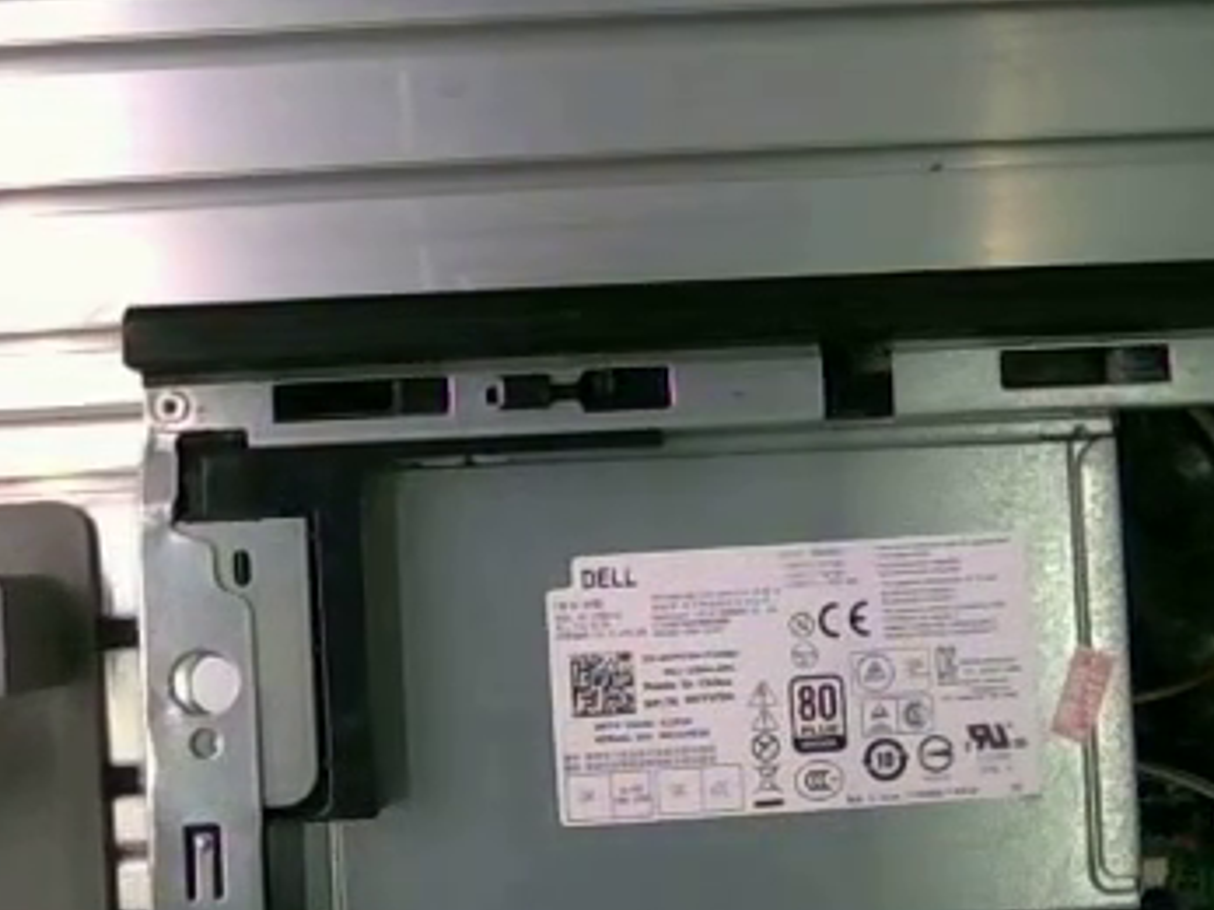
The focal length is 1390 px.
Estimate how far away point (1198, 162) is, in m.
0.385
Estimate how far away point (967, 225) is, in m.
0.384
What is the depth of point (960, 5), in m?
0.385
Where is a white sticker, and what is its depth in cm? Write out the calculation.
Pixel: (816, 677)
Edges: (555, 693), (1033, 666)
Size in the image = sqrt((1033 - 555)^2 + (693 - 666)^2) = 479 px
Real size ≈ 7.6 cm
Depth = focal length * real size / size in the image = 1390 * 7.6 / 479 = 22.1 cm
